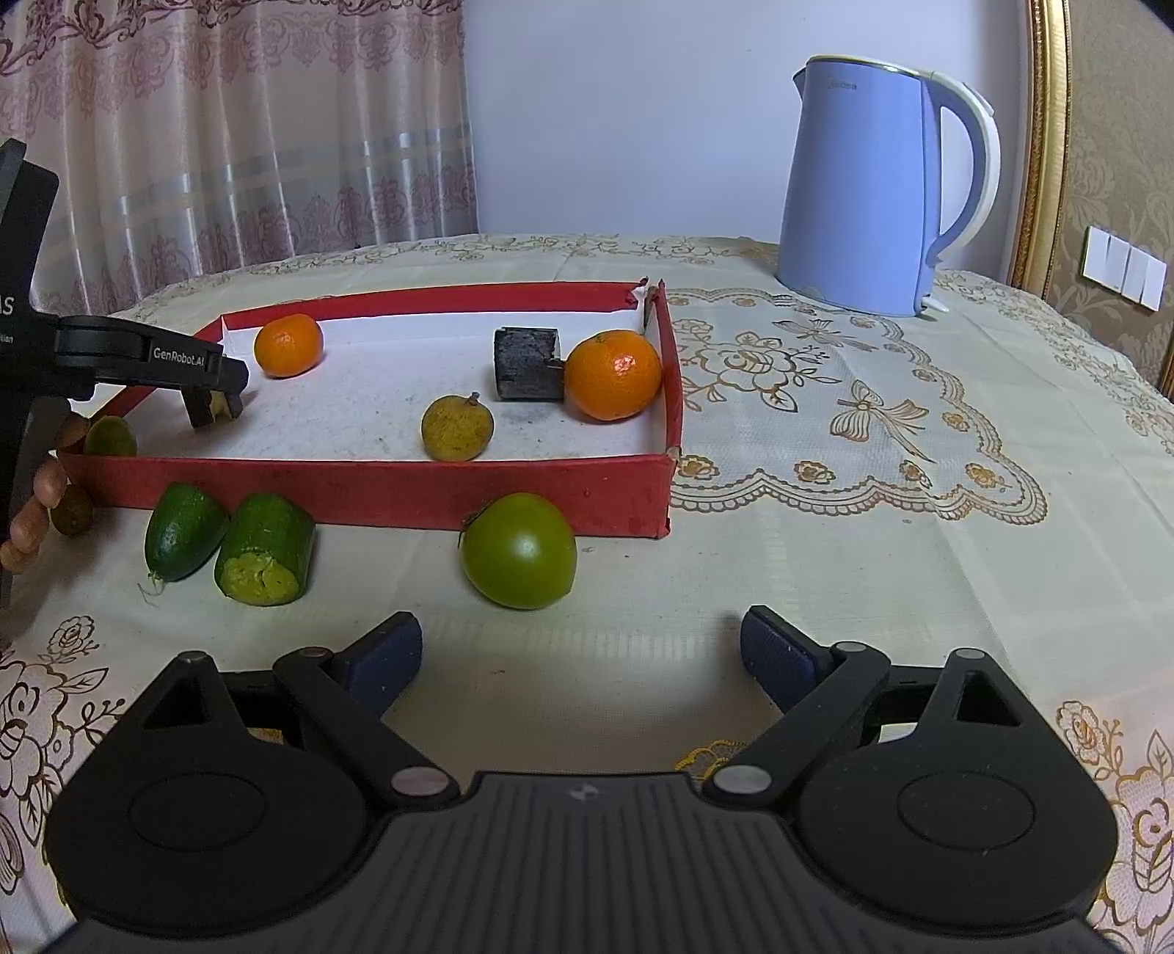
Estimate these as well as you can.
Trimming a strip off just one side edge, which side, left or right, would you crop to cut out the blue kettle but keep the green fruit at x=519, y=555?

Right

Is this statement true or false: the green fruit at x=519, y=555 is not to the right of the blue kettle?

True

Would you be wrong to say the cloth at x=919, y=488 is in neither the centre nor the left of the picture?

No

Suppose the image were accidentally flipped top-to-bottom. On which side of centre would the cloth at x=919, y=488 then be, left or right?

Right

If an editor dragged the two together until they overlapped, respecting occlusion by depth, which of the green fruit at x=519, y=555 or the blue kettle would get covered?

The blue kettle

Scanning the photo from top to bottom, which of the green fruit at x=519, y=555 or the blue kettle would you reach first?

The blue kettle

